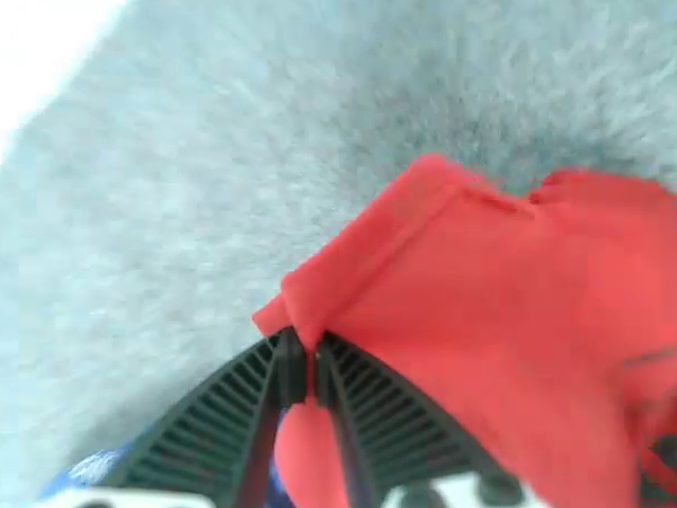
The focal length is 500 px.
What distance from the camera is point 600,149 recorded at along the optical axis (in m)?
0.254

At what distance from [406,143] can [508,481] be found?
0.748 ft

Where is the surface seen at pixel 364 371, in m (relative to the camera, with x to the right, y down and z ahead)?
(0.006, 0.027, 0.113)

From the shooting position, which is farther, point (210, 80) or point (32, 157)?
point (32, 157)

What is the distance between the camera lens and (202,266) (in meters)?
0.321

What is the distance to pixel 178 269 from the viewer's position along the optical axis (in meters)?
0.327

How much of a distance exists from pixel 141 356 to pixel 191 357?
3.9 centimetres

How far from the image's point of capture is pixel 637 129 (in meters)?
0.249

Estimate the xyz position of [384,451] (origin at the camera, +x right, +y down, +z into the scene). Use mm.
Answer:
(8, 34, 86)

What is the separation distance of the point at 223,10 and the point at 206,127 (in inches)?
2.89

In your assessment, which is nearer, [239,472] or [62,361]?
[239,472]

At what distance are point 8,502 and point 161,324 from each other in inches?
7.59

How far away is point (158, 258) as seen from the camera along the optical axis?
33.2cm

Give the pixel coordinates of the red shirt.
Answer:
[484,320]

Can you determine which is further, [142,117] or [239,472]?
[142,117]

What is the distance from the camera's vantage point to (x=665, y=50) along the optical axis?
9.66 inches

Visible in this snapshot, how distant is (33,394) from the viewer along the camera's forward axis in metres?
0.362

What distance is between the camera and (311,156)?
300 mm

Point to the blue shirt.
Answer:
(89,470)
